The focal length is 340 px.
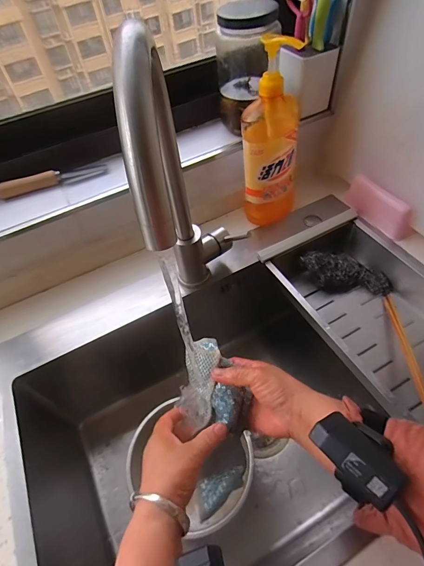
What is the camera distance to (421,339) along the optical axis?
538 millimetres

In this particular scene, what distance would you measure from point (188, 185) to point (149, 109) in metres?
0.413

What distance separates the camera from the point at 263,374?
359mm

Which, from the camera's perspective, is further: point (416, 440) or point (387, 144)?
point (387, 144)

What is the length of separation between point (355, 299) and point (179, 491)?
0.420 m

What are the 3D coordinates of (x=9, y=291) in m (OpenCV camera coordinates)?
(-0.330, 0.014, 0.546)

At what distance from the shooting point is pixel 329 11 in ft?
1.677

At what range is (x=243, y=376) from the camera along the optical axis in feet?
1.193

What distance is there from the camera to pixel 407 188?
56.4 centimetres

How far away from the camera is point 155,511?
0.940 feet

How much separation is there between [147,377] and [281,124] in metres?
0.604

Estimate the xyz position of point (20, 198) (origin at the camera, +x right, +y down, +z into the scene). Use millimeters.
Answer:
(-311, -138, 545)

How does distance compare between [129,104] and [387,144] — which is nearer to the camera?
[129,104]

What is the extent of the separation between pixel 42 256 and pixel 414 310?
24.30 inches

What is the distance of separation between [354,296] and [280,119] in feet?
1.030

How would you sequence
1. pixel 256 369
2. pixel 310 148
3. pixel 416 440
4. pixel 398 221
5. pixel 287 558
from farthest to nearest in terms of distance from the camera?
1. pixel 310 148
2. pixel 398 221
3. pixel 287 558
4. pixel 256 369
5. pixel 416 440

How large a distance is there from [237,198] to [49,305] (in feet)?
1.267

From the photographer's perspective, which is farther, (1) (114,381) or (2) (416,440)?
(1) (114,381)

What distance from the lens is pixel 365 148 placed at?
607mm

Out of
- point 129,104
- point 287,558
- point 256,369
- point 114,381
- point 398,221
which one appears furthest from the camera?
point 114,381

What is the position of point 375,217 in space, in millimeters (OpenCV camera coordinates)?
(286, -114, 586)

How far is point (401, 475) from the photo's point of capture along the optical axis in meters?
0.252

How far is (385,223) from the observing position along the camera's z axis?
57.5 centimetres
